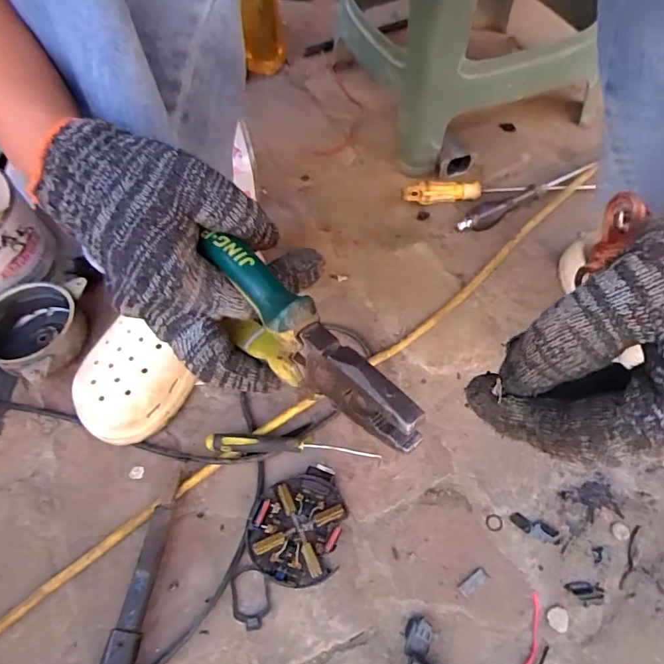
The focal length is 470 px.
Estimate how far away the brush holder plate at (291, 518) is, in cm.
41.8
